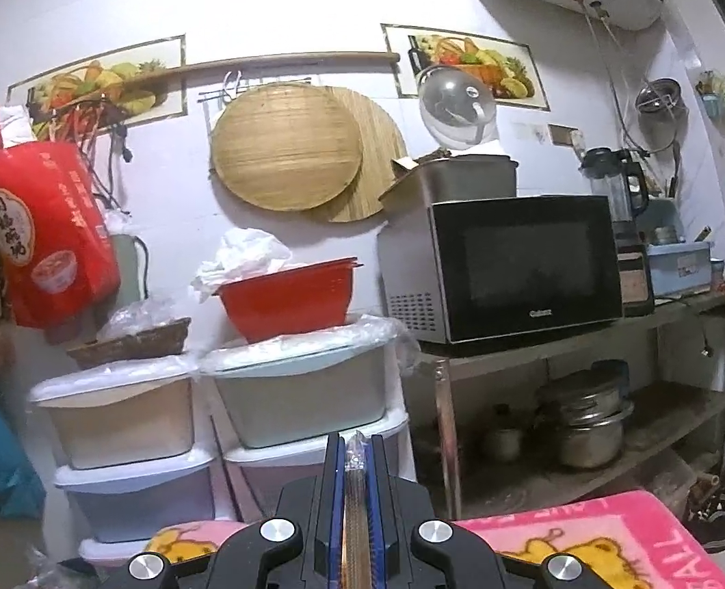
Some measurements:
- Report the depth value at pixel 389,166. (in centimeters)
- It's 108.0 cm away.
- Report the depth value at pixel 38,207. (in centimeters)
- It's 63.4 cm away.
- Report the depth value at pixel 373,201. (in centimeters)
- It's 106.6 cm away.
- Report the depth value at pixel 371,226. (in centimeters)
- It's 108.5 cm away.
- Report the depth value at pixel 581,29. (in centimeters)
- It's 137.0 cm away.
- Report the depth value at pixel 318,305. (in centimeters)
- It's 74.0 cm away.
